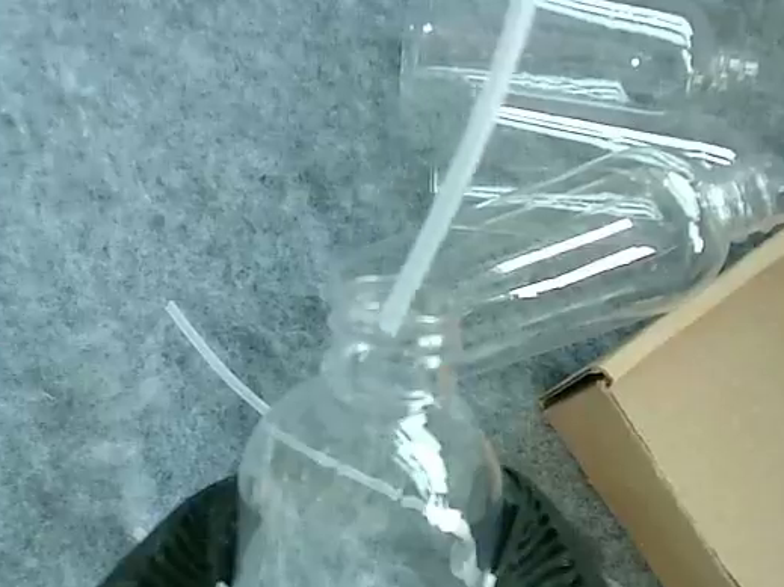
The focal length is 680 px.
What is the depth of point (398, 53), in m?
0.229
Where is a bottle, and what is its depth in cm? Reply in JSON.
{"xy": [372, 474], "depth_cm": 11.2}
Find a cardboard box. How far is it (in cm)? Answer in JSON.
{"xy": [707, 430], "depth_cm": 20.9}
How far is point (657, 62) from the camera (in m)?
0.243
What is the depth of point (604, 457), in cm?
18.3
